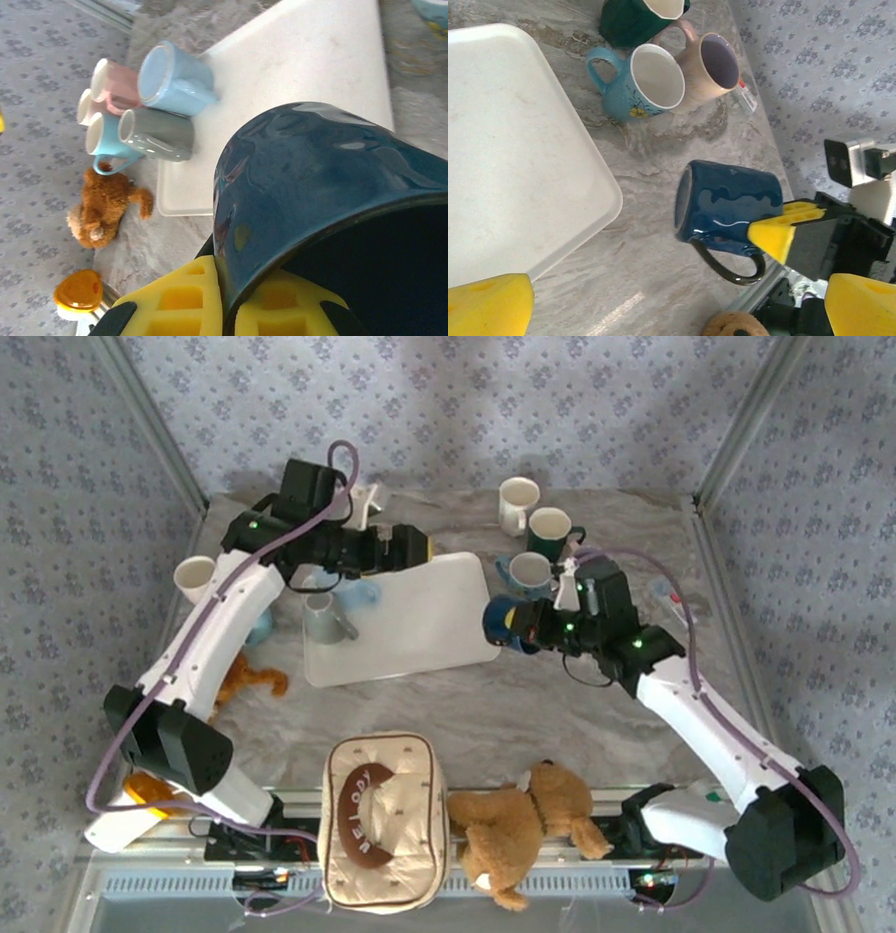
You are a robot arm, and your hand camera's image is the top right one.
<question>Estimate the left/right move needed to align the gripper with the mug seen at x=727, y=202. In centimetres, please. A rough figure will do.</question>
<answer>right: 4 cm</answer>
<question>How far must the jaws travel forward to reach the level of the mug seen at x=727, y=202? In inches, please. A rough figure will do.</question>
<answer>6 in</answer>
